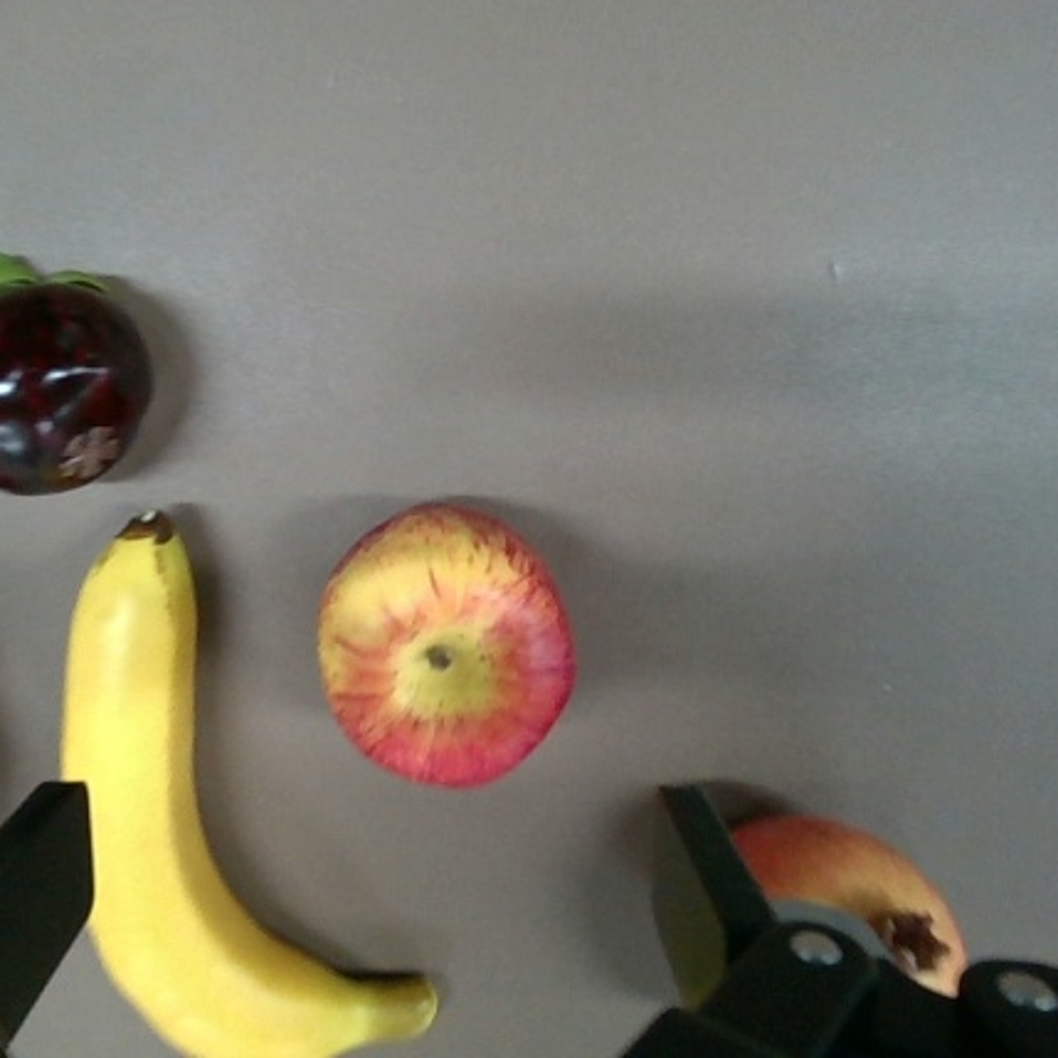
the apple seen at [450, 662] width	7.0 centimetres
lens-to-apple seen at [450, 662] distance	24.5 centimetres
deeper object, the dark purple fruit vs the banana	The banana
